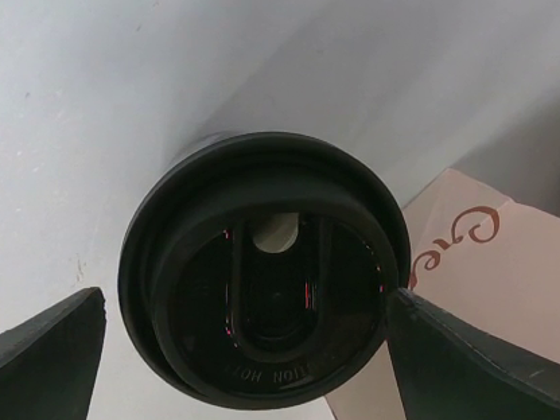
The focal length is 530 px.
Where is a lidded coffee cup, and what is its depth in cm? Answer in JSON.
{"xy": [267, 265], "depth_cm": 14.4}
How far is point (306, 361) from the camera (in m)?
0.15
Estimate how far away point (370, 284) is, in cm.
14.9
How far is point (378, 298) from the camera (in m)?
0.15
